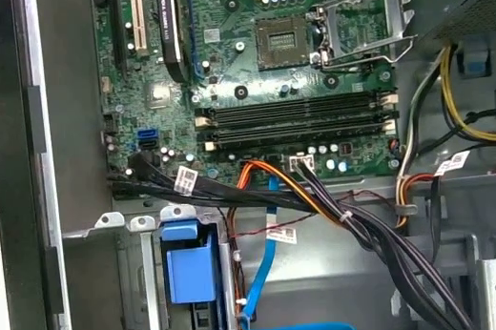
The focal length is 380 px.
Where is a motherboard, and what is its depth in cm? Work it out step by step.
Location: (221, 75)
Edge pixels: (100, 80), (394, 80)
Size in pixels = 394 - 100 = 294 px
Physical size ≈ 24.7 cm
Depth = focal length · physical size / size in pixels = 380 · 24.7 / 294 = 31.9 cm
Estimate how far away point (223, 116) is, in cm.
31.4
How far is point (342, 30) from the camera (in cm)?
31.1
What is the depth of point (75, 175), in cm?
23.1
